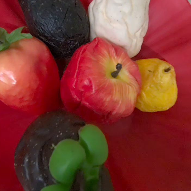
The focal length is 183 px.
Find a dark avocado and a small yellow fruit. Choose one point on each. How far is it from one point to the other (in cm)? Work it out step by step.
Dark avocado: pixel (53, 14), depth ≈ 15.8 cm
Small yellow fruit: pixel (157, 84), depth ≈ 16.8 cm
Gap across the image ≈ 11.1 cm
Depth gap = 16.8 − 15.8 = 1.0 cm
Distance = √(gap across the image² + depth gap²) = √(11.1² + 1.0²) = 11.1 cm
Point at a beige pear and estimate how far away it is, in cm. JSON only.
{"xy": [123, 9], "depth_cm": 16.3}
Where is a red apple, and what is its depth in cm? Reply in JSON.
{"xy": [100, 81], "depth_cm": 14.0}
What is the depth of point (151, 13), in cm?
21.9
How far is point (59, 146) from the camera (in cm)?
10.2
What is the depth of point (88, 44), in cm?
15.2
